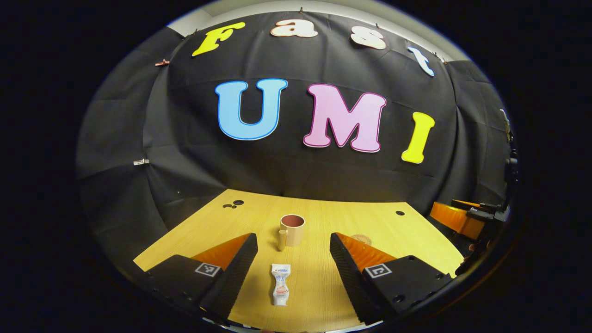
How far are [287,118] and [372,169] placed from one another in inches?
18.65

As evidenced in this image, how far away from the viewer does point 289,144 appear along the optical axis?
2.084 ft

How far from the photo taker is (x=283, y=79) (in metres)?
0.518

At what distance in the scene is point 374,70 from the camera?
46.3 cm

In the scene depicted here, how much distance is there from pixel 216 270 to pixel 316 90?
65.4 centimetres

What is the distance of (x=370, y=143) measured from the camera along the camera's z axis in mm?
596

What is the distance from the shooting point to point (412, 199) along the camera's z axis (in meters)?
0.687

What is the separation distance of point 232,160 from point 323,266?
644 millimetres

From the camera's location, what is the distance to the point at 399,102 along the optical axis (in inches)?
19.22

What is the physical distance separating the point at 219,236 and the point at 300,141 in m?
0.537

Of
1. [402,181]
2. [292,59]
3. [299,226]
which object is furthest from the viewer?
[402,181]

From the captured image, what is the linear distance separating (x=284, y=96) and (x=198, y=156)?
0.551 m

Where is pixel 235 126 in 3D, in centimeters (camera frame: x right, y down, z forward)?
(-26.8, -21.9, 59.5)

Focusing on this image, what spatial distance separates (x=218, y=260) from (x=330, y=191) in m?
0.684

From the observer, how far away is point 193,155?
659mm

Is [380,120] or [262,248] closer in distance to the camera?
[262,248]

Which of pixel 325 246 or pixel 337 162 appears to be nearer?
pixel 325 246

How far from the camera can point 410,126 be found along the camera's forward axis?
52.8 centimetres

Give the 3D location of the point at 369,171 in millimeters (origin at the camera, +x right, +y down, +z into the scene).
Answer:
(357, 11, 653)

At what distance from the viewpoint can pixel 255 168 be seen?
70.2 centimetres

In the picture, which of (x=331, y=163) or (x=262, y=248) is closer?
(x=262, y=248)

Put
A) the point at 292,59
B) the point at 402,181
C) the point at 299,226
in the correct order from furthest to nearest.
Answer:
the point at 402,181
the point at 292,59
the point at 299,226

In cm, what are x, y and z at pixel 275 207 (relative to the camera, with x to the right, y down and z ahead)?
(-9.2, 20.0, 66.9)
